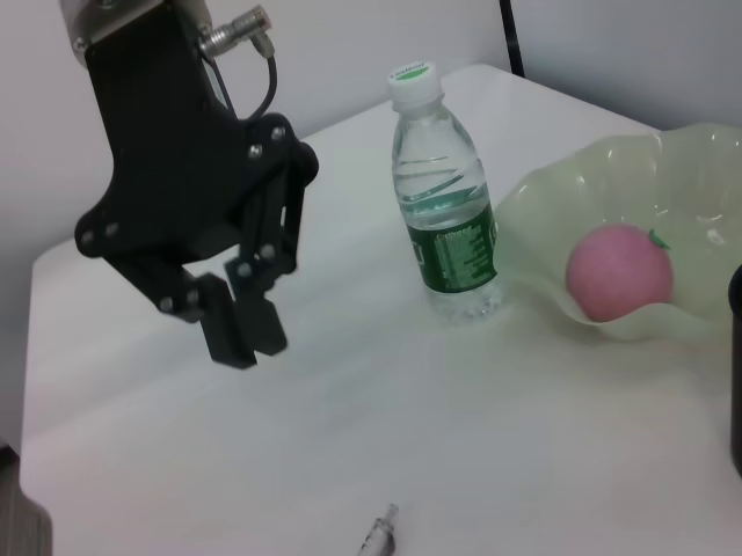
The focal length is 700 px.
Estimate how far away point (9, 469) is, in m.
1.658
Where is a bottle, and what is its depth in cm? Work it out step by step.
Location: (436, 165)
Edges: (413, 63), (470, 320)
Size in the image = √((470 - 413)² + (320 - 63)²) = 263 px
Physical size ≈ 18.0 cm
Distance from the camera = focal length × physical size / size in the image = 700 × 18.0 / 263 = 47.9 cm
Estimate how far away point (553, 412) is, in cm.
41.1
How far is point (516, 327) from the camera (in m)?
0.480
